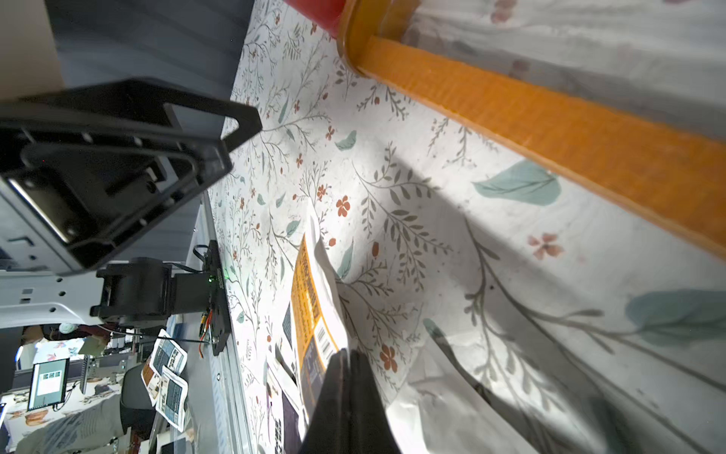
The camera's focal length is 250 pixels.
Prompt: between the spot at (571, 231) and the spot at (441, 34) which is further from camera
Response: spot at (441, 34)

Prompt: Compute the depth of the spot at (428, 73) in camera coordinates. Measure in inches. Digits only.
Response: 4.8

Prompt: Tell me how far into the scene the spot at (598, 88) sits, measured from the camera. Measure in inches. Digits only.
Response: 3.6

